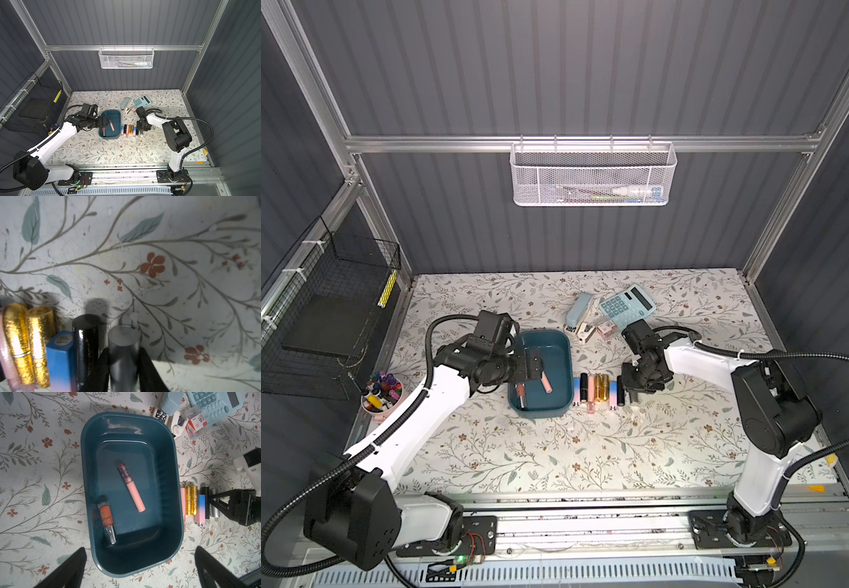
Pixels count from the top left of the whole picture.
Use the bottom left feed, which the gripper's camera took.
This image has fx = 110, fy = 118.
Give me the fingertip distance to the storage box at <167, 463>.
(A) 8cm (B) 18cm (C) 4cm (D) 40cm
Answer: (B) 18cm
